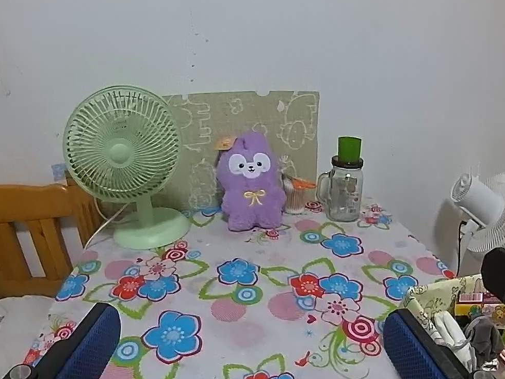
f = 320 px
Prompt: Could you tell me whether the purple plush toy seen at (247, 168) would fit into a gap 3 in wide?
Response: nope

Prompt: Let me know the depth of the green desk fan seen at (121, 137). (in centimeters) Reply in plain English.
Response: In camera coordinates, the green desk fan seen at (121, 137) has a depth of 49.1 cm.

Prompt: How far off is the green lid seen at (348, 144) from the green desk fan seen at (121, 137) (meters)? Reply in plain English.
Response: The green desk fan seen at (121, 137) and the green lid seen at (348, 144) are 0.458 m apart.

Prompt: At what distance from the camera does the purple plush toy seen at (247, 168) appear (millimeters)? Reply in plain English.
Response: The purple plush toy seen at (247, 168) has a depth from the camera of 686 mm.

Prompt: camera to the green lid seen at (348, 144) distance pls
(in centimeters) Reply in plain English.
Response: Along the camera's viewing axis, the green lid seen at (348, 144) is 65.4 cm out.

